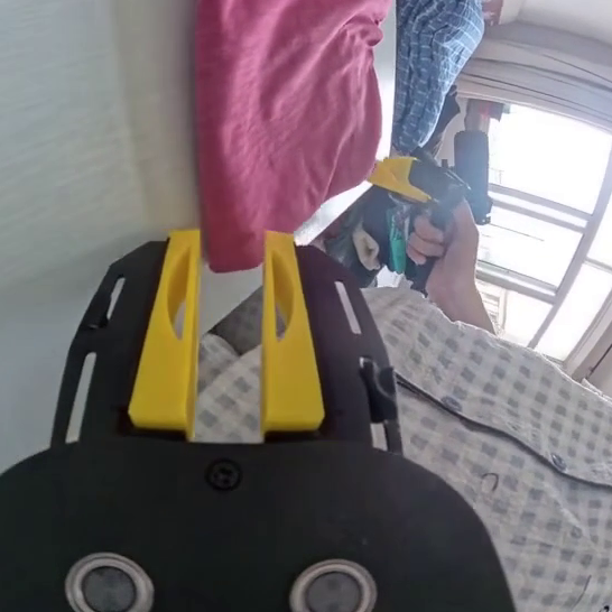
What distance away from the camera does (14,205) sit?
0.245 feet

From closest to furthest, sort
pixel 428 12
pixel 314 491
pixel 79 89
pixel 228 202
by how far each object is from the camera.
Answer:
pixel 314 491 → pixel 79 89 → pixel 228 202 → pixel 428 12

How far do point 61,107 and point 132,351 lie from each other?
91 millimetres

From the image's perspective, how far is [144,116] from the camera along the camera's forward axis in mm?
104

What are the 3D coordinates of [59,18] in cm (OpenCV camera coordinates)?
(-8.0, -9.4, 5.3)

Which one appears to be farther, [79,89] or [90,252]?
[90,252]

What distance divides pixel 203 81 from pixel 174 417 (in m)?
0.135

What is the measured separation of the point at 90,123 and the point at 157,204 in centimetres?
5.2

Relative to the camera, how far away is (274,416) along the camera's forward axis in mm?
69

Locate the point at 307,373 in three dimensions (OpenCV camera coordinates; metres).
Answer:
(0.001, 0.017, 0.078)

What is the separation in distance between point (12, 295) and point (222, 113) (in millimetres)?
123

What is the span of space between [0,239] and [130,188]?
2.37 inches

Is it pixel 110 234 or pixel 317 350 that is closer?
pixel 317 350

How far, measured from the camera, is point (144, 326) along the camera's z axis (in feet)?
0.253

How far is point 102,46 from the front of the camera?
72 millimetres

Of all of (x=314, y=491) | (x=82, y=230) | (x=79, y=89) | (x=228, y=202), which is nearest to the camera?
(x=314, y=491)

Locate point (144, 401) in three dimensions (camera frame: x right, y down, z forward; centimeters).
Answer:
(-3.5, 2.3, 6.4)

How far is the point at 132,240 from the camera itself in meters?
0.129

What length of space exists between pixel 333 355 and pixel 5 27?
144mm

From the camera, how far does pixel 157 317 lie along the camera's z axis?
80mm

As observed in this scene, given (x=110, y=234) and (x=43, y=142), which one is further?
(x=110, y=234)

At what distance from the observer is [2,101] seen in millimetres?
53

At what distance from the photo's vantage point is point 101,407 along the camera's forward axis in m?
0.061
